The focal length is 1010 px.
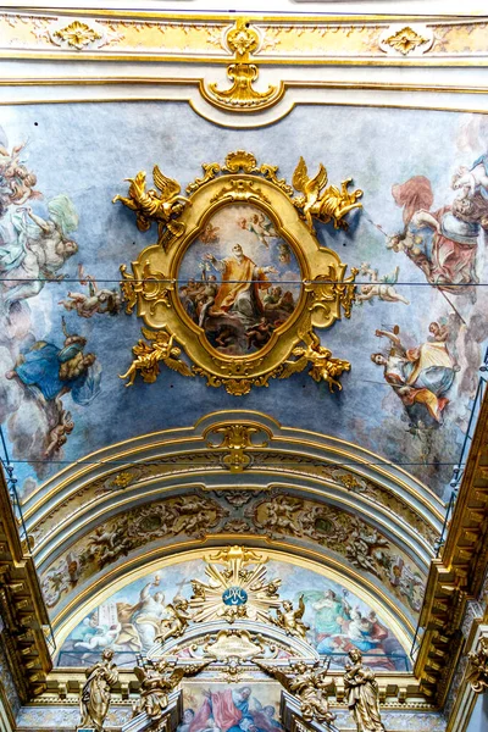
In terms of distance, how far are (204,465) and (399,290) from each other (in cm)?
449

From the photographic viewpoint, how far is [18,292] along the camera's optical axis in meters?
14.3

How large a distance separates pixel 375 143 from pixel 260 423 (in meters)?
4.90

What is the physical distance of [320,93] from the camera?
14289 mm

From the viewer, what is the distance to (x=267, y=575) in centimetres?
1678

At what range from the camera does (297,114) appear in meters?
14.4

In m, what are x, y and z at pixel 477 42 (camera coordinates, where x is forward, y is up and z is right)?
(13.41, 4.28, 3.09)

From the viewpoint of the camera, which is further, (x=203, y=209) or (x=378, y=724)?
(x=203, y=209)

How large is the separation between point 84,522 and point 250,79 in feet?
23.7

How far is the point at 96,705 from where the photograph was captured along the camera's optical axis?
41.5ft

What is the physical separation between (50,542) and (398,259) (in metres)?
6.74

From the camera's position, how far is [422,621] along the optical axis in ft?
46.0

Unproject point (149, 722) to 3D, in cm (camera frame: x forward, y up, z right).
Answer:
(1300, -457, -121)

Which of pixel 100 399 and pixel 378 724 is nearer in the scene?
pixel 378 724

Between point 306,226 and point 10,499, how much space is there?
580 centimetres

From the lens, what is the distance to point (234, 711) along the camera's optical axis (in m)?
14.0

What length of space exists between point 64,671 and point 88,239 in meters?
6.30

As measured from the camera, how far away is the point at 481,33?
13352 mm

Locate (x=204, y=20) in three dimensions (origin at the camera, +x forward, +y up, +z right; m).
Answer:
(14.03, 4.78, -0.55)

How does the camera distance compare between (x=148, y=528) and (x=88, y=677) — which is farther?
(x=148, y=528)

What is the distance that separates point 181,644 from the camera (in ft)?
49.3
